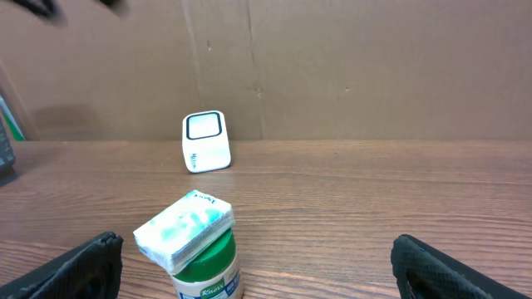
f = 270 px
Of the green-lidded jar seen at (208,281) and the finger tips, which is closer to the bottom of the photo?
The green-lidded jar seen at (208,281) is nearer the bottom of the photo than the finger tips.
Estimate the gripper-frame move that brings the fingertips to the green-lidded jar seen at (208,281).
Shift 49 millimeters left, 131 millimeters down and 93 millimeters forward.
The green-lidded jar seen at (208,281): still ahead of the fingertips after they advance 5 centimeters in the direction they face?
yep
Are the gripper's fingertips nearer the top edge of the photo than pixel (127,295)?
Yep.
